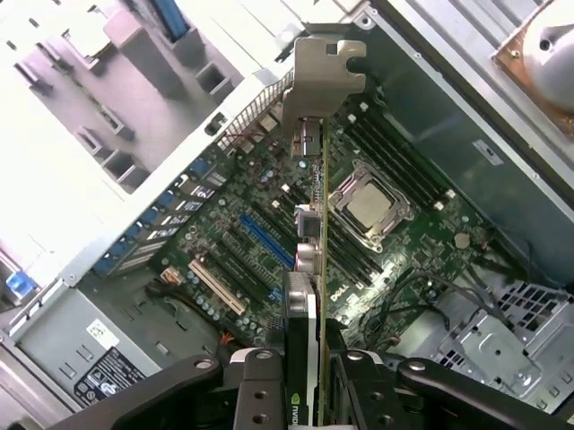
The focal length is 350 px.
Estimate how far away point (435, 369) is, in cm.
9.6
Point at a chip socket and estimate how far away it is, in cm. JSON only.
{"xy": [368, 203], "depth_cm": 42.5}
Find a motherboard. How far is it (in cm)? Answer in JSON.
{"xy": [399, 223], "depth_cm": 43.3}
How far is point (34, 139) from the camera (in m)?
0.448
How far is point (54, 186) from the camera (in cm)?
44.8
